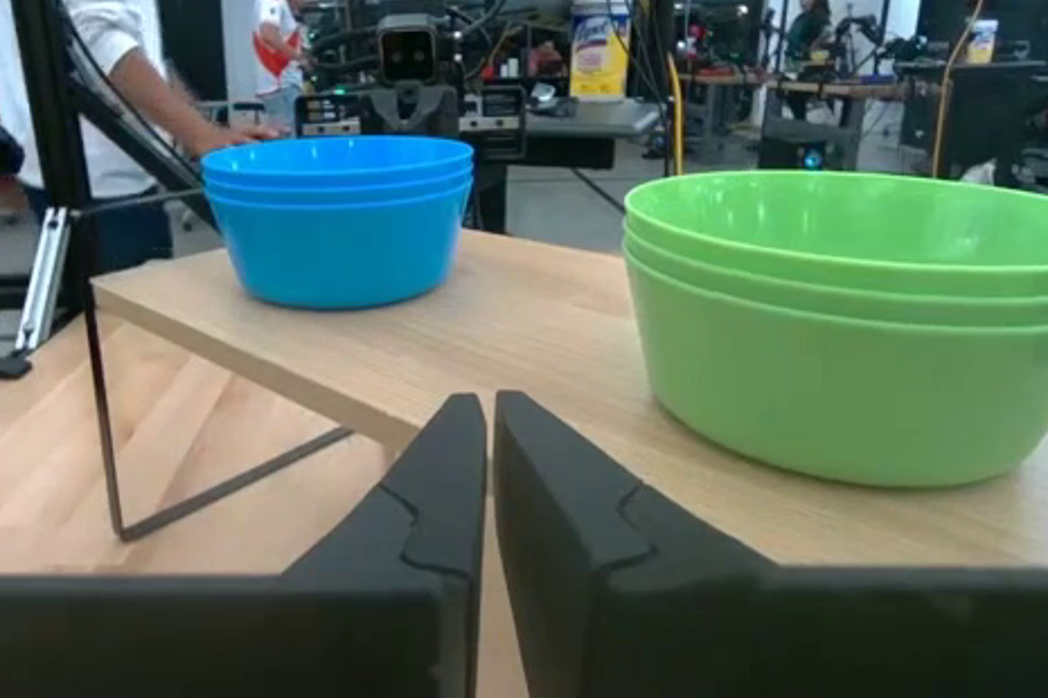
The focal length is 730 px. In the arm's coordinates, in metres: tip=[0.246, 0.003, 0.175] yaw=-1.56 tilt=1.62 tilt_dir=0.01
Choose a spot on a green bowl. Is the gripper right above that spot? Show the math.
Green bowl: at (855, 401)
Going straight down, the gripper lands: below the image
Gap right in the image ≈ 0.088 m
Gap up in the image ≈ 0.050 m
Image right, in the arm's axes = (cos(yaw), sin(yaw)) = (cos(-1.56), sin(-1.56)) = (0.011, -1.000)
Image up, in the arm's axes = (-sin(yaw), cos(yaw)) = (1.000, 0.011)
Move = gap right × image right + gap up × image up = 0.088 × (0.011, -1.000) + 0.050 × (1.000, 0.011) = (0.051, -0.087) m
New position = tip + move = (0.246, 0.003) + (0.051, -0.087) = (0.297, -0.084) m
Distance to move = √(0.051² + (-0.087)²) = 0.101 m
Lined up (within 0.02 m)? 0.101 ≥ 0.02, so no
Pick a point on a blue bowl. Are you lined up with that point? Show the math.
Blue bowl: at (323, 257)
Going straight down, the gripper lands: below the image
Gap right in the image ≈ -0.049 m
Gap up in the image ≈ 0.181 m
Image right, in the arm's axes = (cos(yaw), sin(yaw)) = (cos(-1.56), sin(-1.56)) = (0.011, -1.000)
Image up, in the arm's axes = (-sin(yaw), cos(yaw)) = (1.000, 0.011)
Move = gap right × image right + gap up × image up = -0.049 × (0.011, -1.000) + 0.181 × (1.000, 0.011) = (0.180, 0.051) m
New position = tip + move = (0.246, 0.003) + (0.180, 0.051) = (0.426, 0.054) m
Distance to move = √(0.180² + 0.051²) = 0.187 m
Lined up (within 0.02 m)? 0.187 ≥ 0.02, so no
